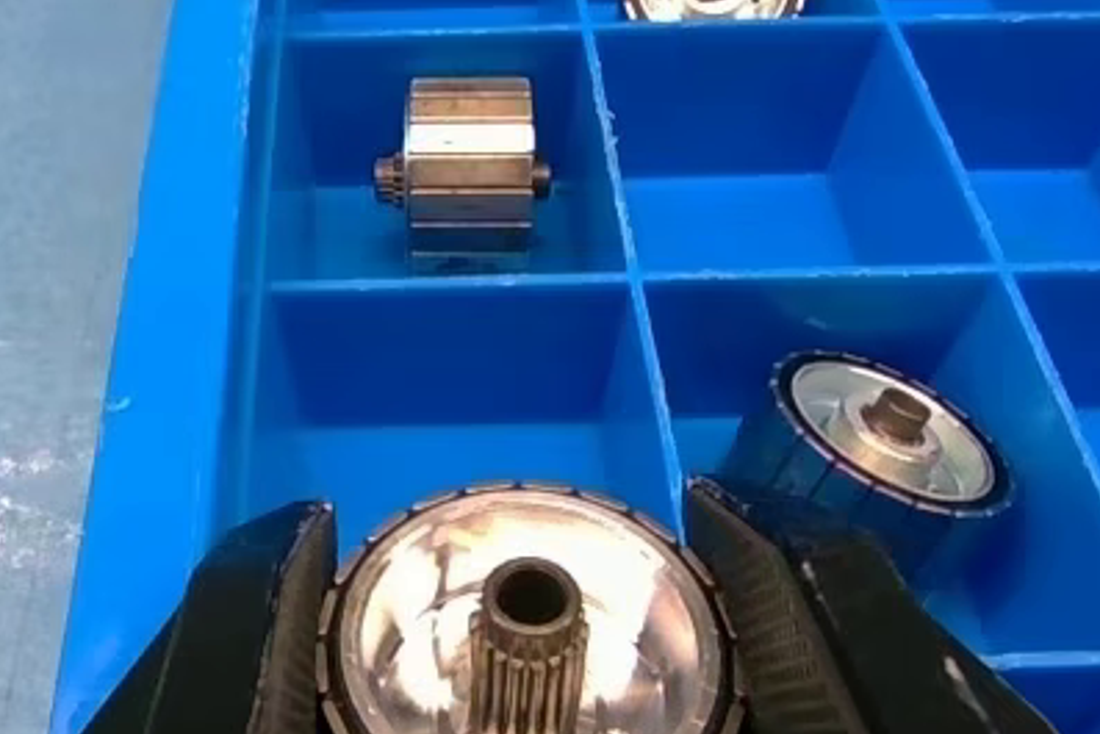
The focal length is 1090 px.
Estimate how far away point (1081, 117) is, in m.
0.200
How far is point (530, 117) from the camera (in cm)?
18.7
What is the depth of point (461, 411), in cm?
17.2
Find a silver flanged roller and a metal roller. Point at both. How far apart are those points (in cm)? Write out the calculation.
Silver flanged roller: at (530, 685), depth ≈ 8.8 cm
Metal roller: at (852, 436), depth ≈ 14.5 cm
Difference in the image plane ≈ 5.3 cm
Depth difference = 14.5 − 8.8 = 5.7 cm
Distance = √(difference in the image plane² + depth difference²) = √(5.3² + 5.7²) = 7.8 cm
